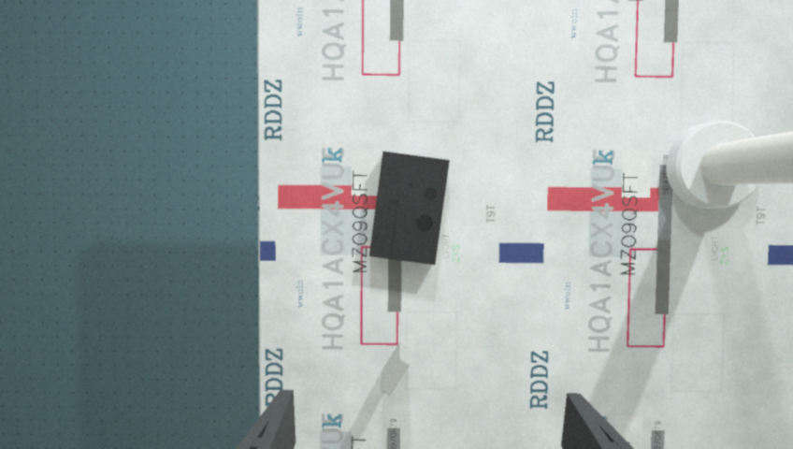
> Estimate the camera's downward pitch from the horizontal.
88 degrees
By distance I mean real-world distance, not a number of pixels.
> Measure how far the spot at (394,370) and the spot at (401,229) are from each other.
13.9 cm
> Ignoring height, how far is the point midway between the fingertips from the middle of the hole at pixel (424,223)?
4.7 cm
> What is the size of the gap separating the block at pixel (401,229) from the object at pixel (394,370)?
9.0 cm
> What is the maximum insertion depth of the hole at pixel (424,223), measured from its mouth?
1.3 cm
